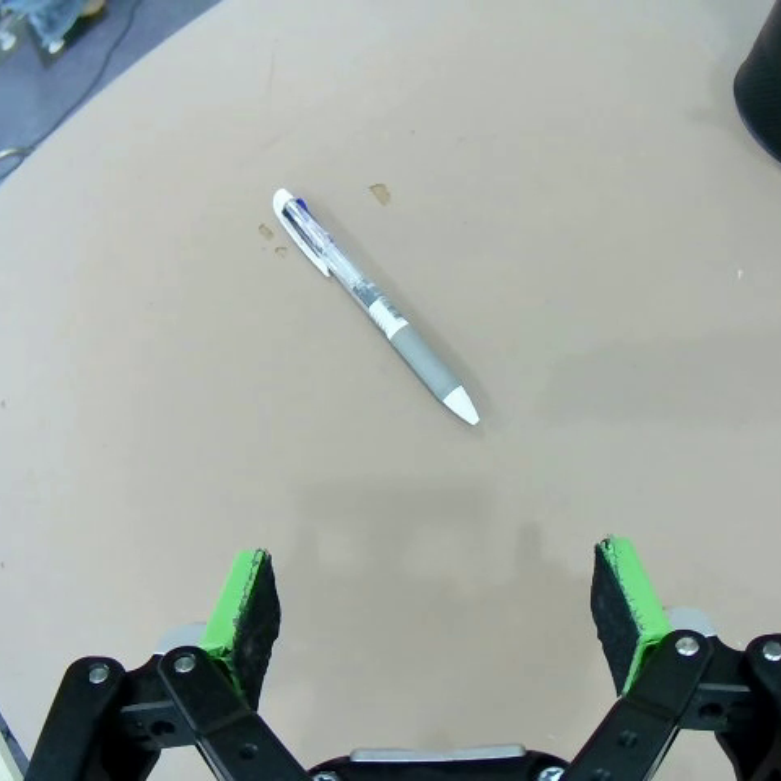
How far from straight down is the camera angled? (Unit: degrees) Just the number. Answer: 13
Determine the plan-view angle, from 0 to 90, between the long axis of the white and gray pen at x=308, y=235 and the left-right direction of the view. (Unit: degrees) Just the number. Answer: 50
